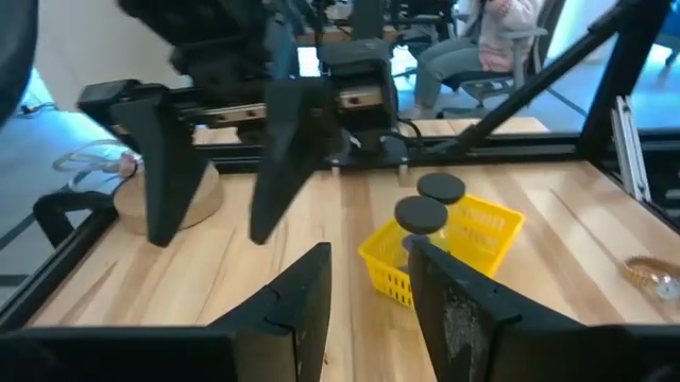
- Compute the up-down displacement of the wristwatch at (650, 272) from the gripper's pointing axis in the gripper frame.
- Down by 0.142 m.
- how much left or right till im lined up with the yellow basket at (482, 224)
- Right by 0.149 m.
- Need to know: does aligning with the wristwatch at (650, 272) require a leftward move of the jaws? Yes or no?
- No.
- Forward gap along the gripper's pointing direction between gripper tips and the yellow basket at (482, 224)?
- Approximately 0.259 m.
- Would the gripper still be short of the wristwatch at (650, 272) after advancing 0.1 m in the direction it points? Yes or no?
- Yes.
